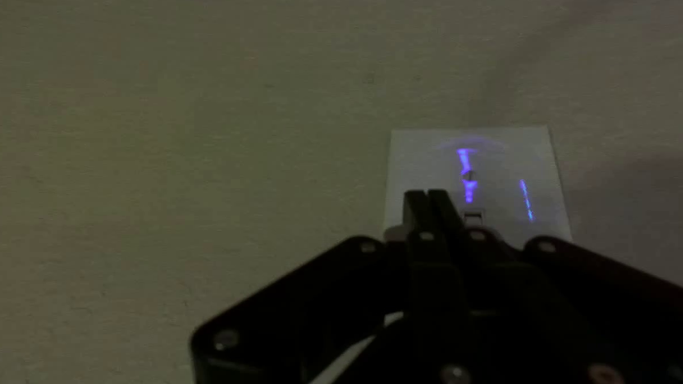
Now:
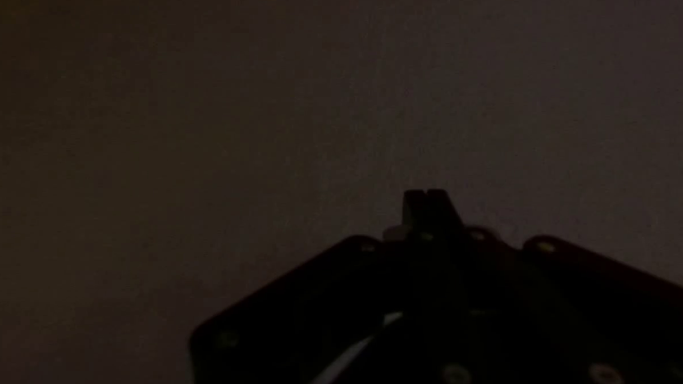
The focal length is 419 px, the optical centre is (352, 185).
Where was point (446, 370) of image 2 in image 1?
on the gripper
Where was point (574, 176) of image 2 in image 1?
[648, 54]
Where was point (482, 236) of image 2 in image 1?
on the gripper
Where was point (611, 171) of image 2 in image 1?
out of view
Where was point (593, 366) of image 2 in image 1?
on the gripper
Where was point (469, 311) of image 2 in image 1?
on the gripper
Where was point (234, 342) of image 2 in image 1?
on the gripper
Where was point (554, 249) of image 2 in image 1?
on the gripper
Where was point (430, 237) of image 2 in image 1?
on the gripper
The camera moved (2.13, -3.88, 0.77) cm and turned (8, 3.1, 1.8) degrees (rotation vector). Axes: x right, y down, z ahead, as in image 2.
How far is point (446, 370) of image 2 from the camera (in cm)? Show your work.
Match in image 1: it moves with the camera, so can't triangulate
Depth ≈ 7.0 cm
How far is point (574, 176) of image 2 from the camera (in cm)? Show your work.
Match in image 1: (648, 54)
Lens distortion: small
With the camera's turn undone = (648, 54) rotated by (-8, -3.1, -1.8) degrees = (603, 111)
Shift in y = 111 - 176 = -65 px
Pixels from centre = 111 - 185 = -74 px
Depth = (focal length * move down - pixels from centre * move ahead) / shift = (419 * (-3.88) - (-74) * 0.77) / (-65) = (-1625.72 - (-56.98)) / (-65) = -1568.74 / (-65) = 24.1 cm
